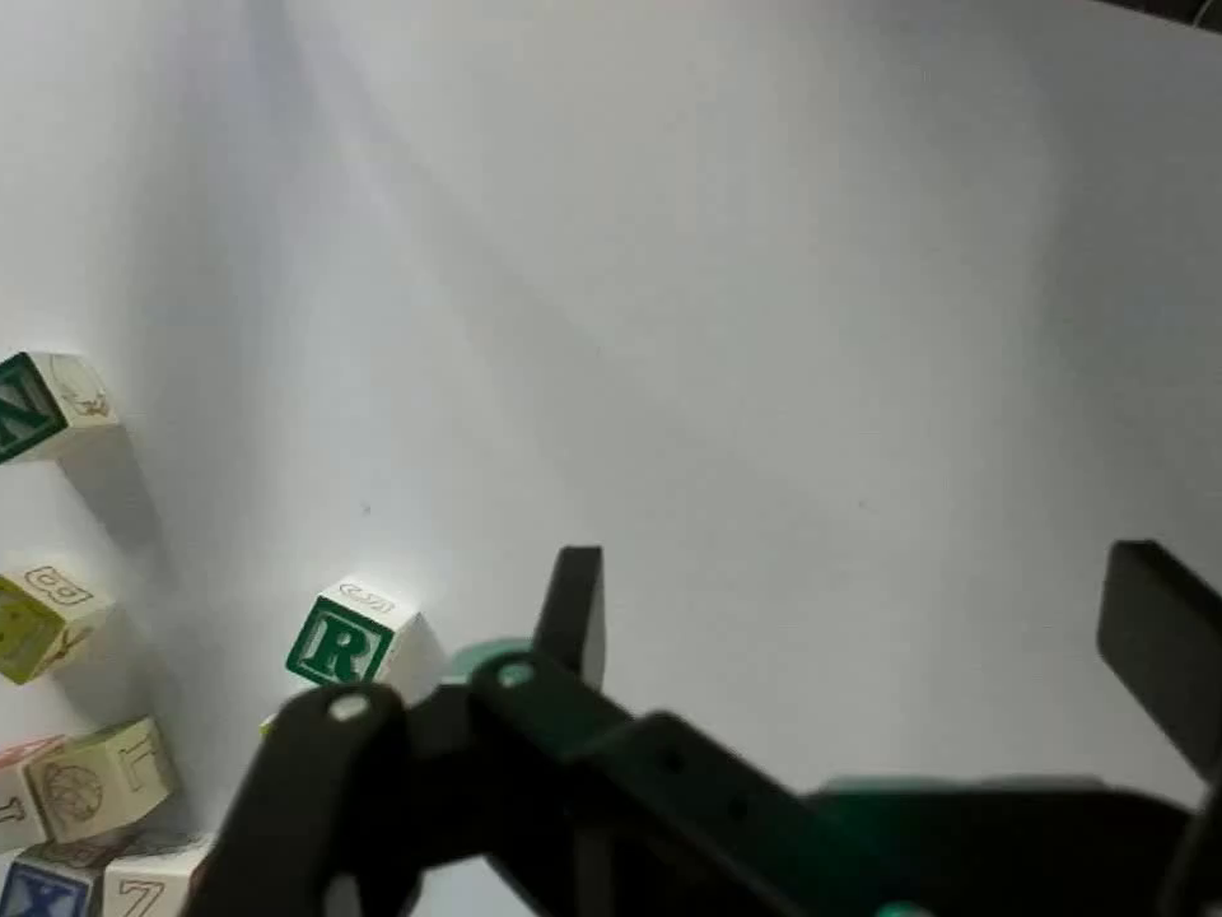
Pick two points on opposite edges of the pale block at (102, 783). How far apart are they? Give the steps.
Actual size: about 3.4 cm
Edge pixels: (87, 736), (117, 826)
Size in the image = sqrt((117 - 87)^2 + (826 - 736)^2) = 95 px
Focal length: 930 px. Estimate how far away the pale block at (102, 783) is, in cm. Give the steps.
Distance = focal length * actual size / size in the image = 930 * 3.4 / 95 = 33.3 cm
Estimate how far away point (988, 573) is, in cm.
35.3
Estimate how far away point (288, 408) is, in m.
0.347
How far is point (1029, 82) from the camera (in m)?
0.336
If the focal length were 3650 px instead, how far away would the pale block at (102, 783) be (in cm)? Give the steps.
Distance = focal length * actual size / size in the image = 3650 * 3.4 / 95 = 130.6 cm
